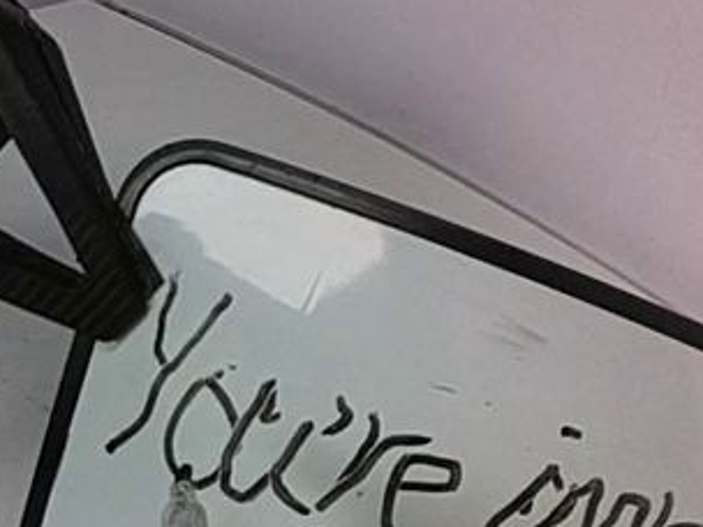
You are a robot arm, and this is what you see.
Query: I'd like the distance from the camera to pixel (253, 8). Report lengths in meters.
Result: around 0.777 meters
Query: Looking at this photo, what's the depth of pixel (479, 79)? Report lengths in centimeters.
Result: around 67.2 centimeters
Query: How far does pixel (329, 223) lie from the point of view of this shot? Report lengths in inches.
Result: around 7.7 inches
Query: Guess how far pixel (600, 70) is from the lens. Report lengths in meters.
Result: around 0.609 meters
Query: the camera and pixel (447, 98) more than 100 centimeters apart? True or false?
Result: false
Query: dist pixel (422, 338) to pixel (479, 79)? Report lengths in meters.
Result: around 0.519 meters
